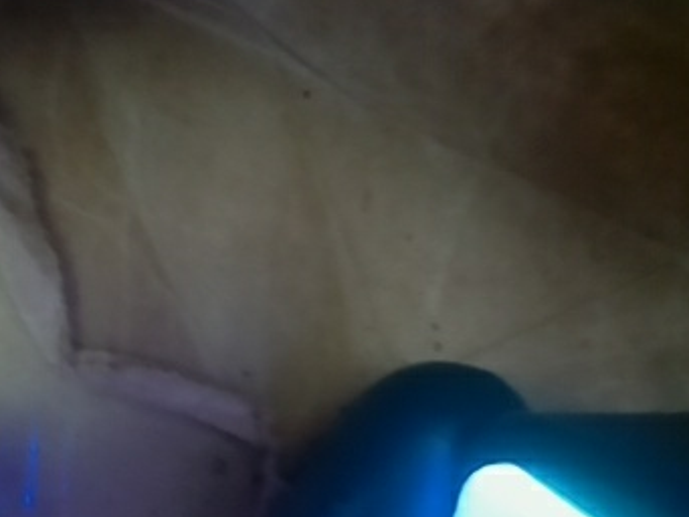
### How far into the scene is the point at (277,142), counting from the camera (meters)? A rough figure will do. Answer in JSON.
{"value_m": 0.10}

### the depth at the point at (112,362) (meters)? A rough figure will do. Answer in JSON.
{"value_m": 0.08}

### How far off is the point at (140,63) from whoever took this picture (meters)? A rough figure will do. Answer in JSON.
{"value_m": 0.09}

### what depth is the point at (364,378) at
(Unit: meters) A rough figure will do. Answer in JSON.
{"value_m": 0.10}

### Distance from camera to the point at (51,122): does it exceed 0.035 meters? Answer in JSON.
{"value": true}

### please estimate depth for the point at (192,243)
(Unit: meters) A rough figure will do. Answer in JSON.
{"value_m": 0.09}

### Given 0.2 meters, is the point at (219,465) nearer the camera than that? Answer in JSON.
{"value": true}

